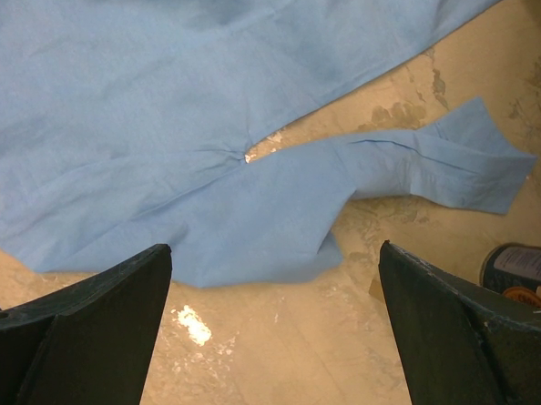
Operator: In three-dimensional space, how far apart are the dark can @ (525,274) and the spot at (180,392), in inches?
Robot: 13.0 inches
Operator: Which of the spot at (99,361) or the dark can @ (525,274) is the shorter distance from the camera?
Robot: the spot at (99,361)
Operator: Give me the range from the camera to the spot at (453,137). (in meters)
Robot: 0.356 meters
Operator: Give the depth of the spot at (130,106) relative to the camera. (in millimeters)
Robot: 307 millimeters
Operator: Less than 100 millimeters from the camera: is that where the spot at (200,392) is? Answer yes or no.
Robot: no
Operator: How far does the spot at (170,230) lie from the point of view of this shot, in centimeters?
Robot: 30.3 centimeters
